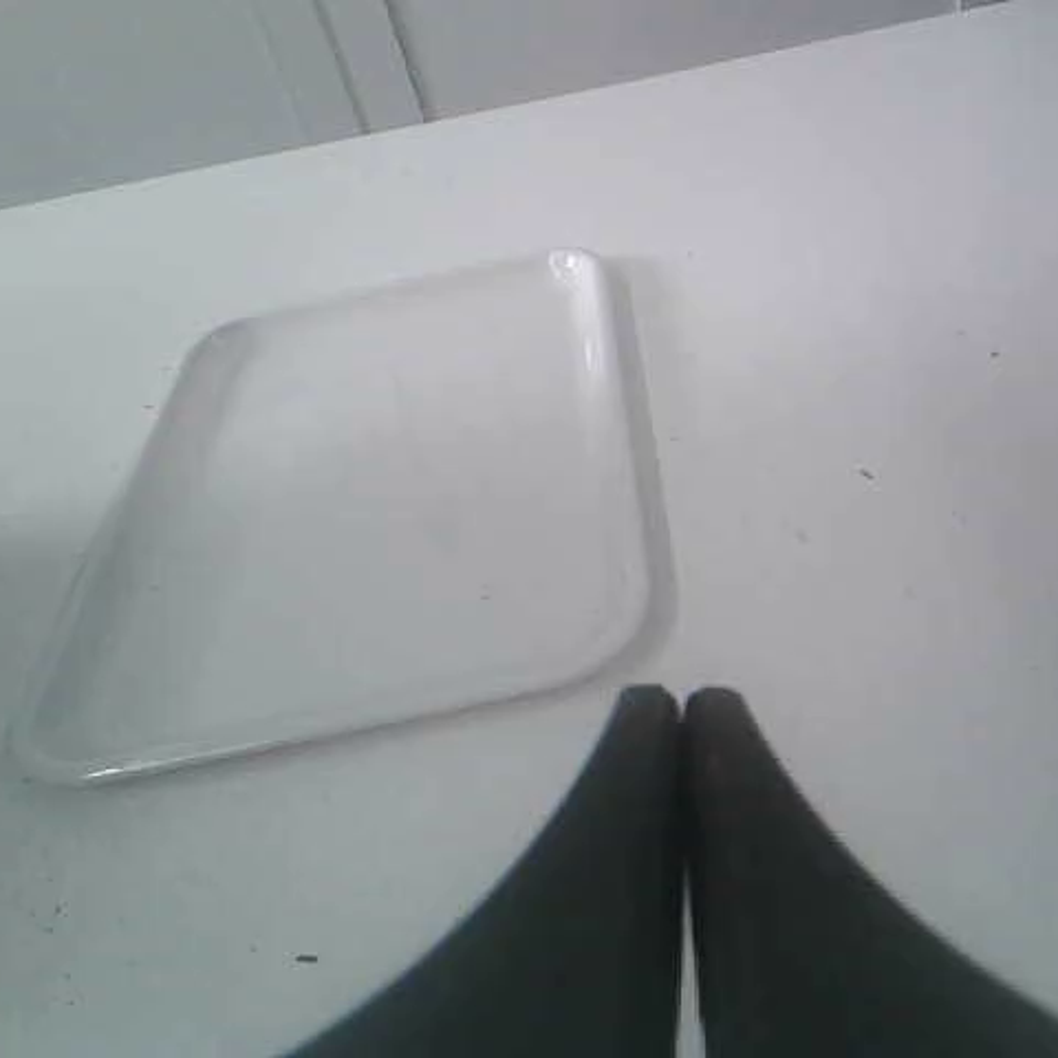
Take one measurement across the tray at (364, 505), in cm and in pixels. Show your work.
Real size ≈ 20.3 cm
Opposite edges: (78, 573), (654, 450)
Size in pixels = √((654 − 78)² + (573 − 450)²) = 589 px
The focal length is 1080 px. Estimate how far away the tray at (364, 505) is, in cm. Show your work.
Depth = focal length × real size / size in pixels = 1080 × 20.3 / 589 = 37.2 cm
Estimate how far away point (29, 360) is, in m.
0.498
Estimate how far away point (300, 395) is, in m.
0.441
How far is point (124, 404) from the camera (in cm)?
45.5
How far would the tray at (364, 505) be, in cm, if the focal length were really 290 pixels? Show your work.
Depth = focal length × real size / size in pixels = 290 × 20.3 / 589 = 10.0 cm
